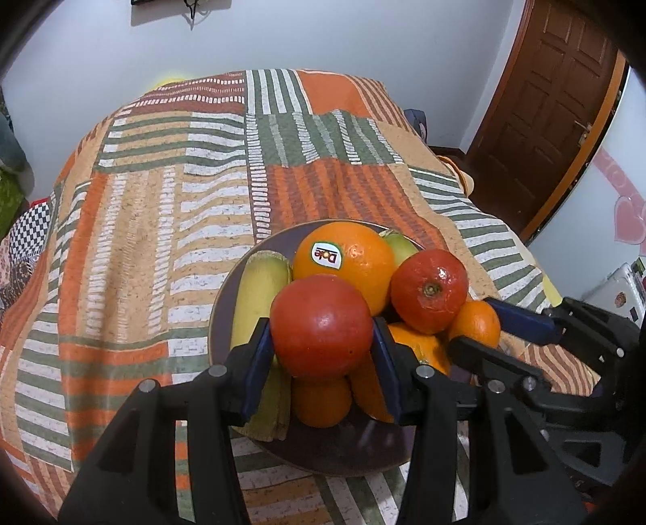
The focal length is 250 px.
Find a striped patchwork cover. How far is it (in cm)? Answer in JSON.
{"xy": [161, 225], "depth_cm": 20.3}
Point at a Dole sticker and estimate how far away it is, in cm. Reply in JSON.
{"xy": [326, 256], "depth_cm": 13.6}
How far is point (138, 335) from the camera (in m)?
0.15
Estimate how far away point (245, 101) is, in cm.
31.0
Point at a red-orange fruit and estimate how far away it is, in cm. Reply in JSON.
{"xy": [430, 294], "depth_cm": 11.5}
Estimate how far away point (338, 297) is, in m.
0.10
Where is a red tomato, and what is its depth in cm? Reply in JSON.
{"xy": [320, 325], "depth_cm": 9.5}
